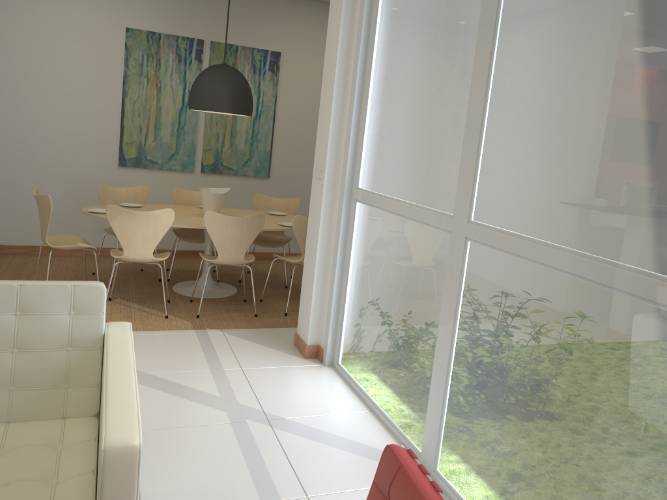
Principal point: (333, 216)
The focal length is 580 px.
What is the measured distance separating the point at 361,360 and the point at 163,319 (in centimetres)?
185

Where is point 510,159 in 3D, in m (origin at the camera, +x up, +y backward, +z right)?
(0.23, -2.38, 0.73)

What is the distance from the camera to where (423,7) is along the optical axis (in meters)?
3.13

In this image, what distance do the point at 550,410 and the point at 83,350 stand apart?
1.75 m

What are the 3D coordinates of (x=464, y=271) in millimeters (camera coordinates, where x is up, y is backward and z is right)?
(-256, -2647, 603)

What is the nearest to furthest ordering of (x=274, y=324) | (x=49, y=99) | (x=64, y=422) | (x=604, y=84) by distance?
(x=604, y=84)
(x=64, y=422)
(x=274, y=324)
(x=49, y=99)

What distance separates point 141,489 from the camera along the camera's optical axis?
97.5 inches

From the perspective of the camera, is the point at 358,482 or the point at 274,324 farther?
the point at 274,324

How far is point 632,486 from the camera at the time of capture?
177cm

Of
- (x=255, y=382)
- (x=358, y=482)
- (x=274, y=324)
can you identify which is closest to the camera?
(x=358, y=482)

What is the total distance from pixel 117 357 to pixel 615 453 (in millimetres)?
1678

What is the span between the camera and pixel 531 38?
230 centimetres

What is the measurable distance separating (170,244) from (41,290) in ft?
15.4

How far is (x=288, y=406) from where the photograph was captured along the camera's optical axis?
11.1ft

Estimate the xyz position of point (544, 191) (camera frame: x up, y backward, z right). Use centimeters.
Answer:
(9, -219, 80)

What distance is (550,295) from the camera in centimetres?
213

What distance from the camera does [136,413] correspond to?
5.39ft

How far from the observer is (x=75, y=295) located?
2193 mm

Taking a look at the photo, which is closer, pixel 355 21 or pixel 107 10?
pixel 355 21

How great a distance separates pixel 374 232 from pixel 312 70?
3.98 meters

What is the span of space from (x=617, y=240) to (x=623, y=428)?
1.93ft

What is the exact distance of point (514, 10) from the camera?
7.91ft

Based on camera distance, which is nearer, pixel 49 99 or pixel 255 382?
pixel 255 382
